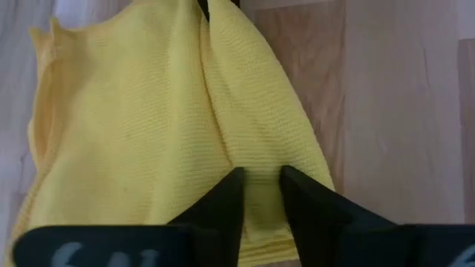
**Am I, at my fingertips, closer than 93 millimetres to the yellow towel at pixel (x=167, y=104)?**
yes

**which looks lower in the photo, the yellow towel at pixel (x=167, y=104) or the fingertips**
the fingertips

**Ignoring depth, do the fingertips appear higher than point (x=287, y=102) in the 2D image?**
no

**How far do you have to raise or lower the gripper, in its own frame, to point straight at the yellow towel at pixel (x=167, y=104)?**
up by 25 millimetres

